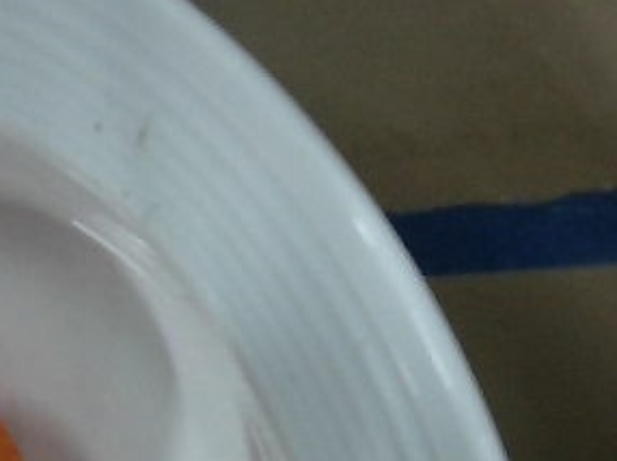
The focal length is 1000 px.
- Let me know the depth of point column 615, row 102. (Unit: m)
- 0.126 m
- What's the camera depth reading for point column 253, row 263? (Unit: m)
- 0.121 m
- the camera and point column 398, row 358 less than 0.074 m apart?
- No
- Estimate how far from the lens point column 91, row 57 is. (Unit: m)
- 0.128 m
